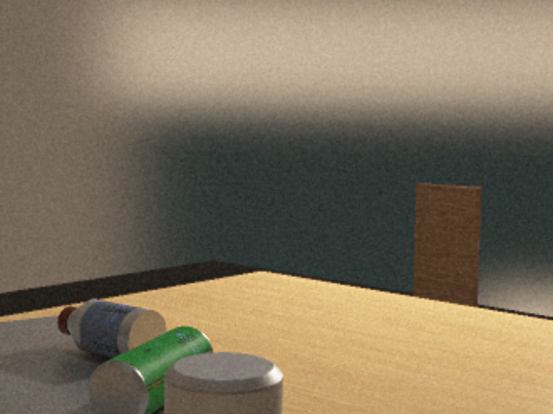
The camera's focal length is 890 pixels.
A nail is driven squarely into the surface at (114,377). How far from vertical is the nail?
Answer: Approx. 90 degrees.
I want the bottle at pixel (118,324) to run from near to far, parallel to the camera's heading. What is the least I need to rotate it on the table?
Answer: Approx. 54 degrees.
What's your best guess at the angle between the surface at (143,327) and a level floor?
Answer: Approx. 89 degrees.
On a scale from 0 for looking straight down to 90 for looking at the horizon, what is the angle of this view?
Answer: Approx. 84 degrees.
